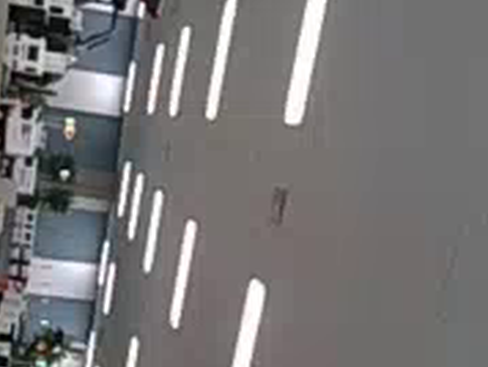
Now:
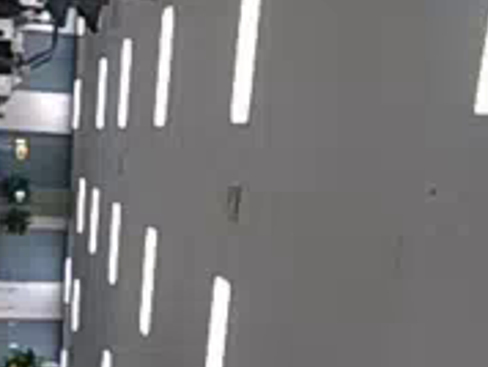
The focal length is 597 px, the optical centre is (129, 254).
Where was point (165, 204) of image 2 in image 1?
[209, 198]
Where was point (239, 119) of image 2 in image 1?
[293, 120]
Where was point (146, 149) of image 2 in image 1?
[195, 140]
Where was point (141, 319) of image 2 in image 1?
[172, 311]
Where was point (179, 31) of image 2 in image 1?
[240, 24]
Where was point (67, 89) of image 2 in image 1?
[121, 71]
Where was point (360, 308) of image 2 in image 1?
[399, 330]
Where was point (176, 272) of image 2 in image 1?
[212, 269]
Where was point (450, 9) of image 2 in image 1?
out of view
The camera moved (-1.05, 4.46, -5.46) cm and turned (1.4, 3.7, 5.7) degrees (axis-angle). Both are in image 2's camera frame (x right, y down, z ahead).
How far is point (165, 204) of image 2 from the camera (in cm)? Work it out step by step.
Match in image 1: (209, 198)
Lens distortion: small
Without the rotation = (209, 198) rotated by (-1.4, -3.7, -5.7) degrees = (165, 207)
Shift in y = 207 - 204 = 3 px, too small to triangulate
Depth ≈ 631.4 cm
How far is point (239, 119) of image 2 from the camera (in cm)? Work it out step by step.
Match in image 1: (293, 120)
Lens distortion: small
Without the rotation = (293, 120) rotated by (-1.4, -3.7, -5.7) degrees = (238, 124)
Shift in y = 124 - 119 = 5 px, too small to triangulate
Depth ≈ 432.7 cm
